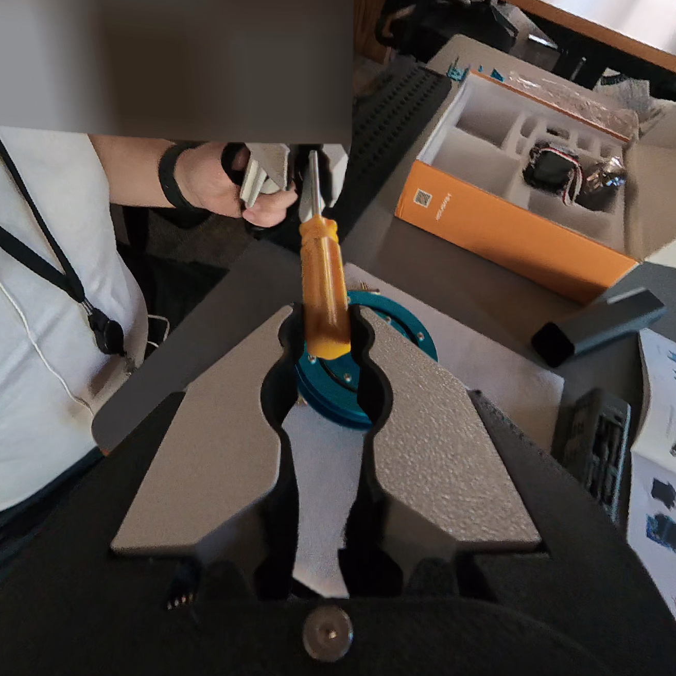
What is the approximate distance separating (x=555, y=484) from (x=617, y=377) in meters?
0.506

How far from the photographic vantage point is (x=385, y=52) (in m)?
2.522

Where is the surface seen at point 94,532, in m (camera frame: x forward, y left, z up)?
(0.065, 0.039, -0.031)

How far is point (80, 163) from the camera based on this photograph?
361 mm

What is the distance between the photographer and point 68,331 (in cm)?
34.7

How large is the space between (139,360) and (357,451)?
10.13 inches

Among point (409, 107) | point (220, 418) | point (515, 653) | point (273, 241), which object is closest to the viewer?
point (515, 653)

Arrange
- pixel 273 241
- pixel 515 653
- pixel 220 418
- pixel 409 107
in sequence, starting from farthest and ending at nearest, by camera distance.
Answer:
pixel 409 107 → pixel 273 241 → pixel 220 418 → pixel 515 653

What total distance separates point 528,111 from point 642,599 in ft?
2.625

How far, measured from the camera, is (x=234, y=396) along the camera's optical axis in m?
0.093

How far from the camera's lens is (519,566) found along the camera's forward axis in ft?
0.199

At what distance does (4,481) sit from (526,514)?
1.461 ft

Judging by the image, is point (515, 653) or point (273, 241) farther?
point (273, 241)

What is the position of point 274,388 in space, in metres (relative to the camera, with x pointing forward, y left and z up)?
(0.099, 0.015, -0.013)

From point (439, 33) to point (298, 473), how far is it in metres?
1.963

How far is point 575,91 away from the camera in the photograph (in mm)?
970

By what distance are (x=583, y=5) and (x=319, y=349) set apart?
1669 mm

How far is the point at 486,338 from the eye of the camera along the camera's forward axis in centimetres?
47.7

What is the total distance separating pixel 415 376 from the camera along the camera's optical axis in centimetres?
9.9

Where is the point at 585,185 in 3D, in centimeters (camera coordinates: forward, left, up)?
(59.3, -34.7, 21.3)

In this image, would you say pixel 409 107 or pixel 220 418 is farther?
pixel 409 107

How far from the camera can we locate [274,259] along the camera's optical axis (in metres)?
0.477

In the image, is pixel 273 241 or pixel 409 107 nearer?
pixel 273 241
